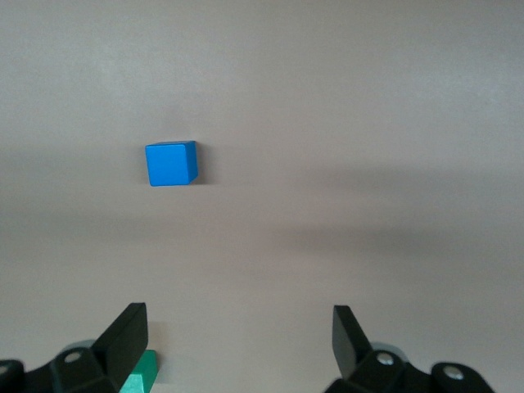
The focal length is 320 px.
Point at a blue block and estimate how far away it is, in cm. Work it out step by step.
Position in the image: (172, 160)
Endpoints: (147, 165), (196, 162)
Apparent size = sqrt((196 - 147)**2 + (165 - 162)**2) = 49 px
True size ~ 5.9 cm
Depth = focal length * true size / apparent size = 320 * 5.9 / 49 = 38.5 cm
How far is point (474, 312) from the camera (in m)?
0.472
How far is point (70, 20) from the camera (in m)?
0.379
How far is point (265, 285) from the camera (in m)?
0.468
